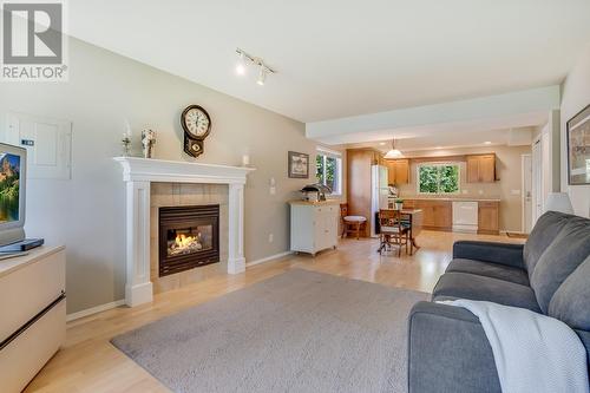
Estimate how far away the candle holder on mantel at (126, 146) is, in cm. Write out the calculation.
Endpoints: (126, 133), (126, 156)
Real span ≈ 22.1 cm
Span in the image = 156 − 133 = 23 px
Focal length ≈ 280 px
Depth = focal length × real span ÷ span in the image = 280 × 22.1 ÷ 23 = 269.0 cm
